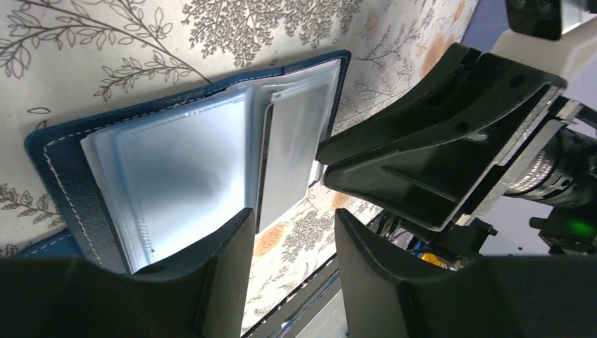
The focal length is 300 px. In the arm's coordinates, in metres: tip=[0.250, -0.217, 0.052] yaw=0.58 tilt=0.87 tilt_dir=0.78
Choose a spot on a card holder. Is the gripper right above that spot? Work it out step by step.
Card holder: at (55, 147)
Going straight down, the gripper lands at: (248, 179)
Gap right in the picture ≈ -0.068 m
Gap up in the picture ≈ 0.057 m
Picture right, in the arm's axes = (cos(yaw), sin(yaw)) = (cos(0.58), sin(0.58)) = (0.836, 0.548)
Picture up, in the arm's axes = (-sin(yaw), cos(yaw)) = (-0.548, 0.836)
Move = gap right * picture right + gap up * picture up = -0.068 * (0.836, 0.548) + 0.057 * (-0.548, 0.836) = (-0.088, 0.010) m
New position = tip + move = (0.250, -0.217) + (-0.088, 0.010) = (0.162, -0.207) m
Length of the move = sqrt((-0.088)^2 + 0.010^2) = 0.089 m
Lined up (within 0.02 m)? 0.089 >= 0.02, so no
